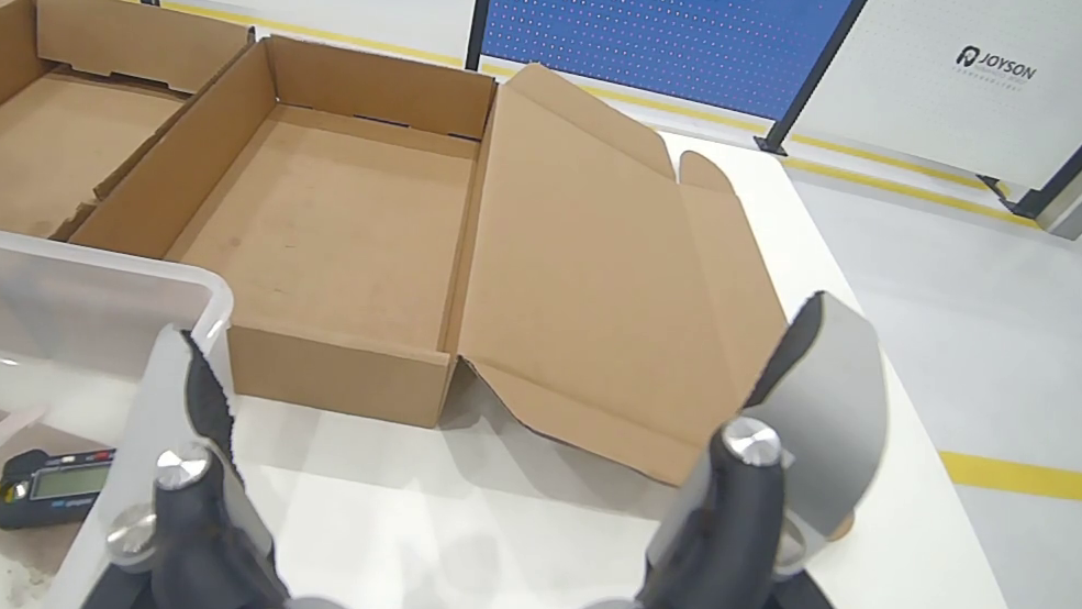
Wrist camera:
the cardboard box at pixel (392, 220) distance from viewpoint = 418 mm
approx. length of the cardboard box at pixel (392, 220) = 475 mm
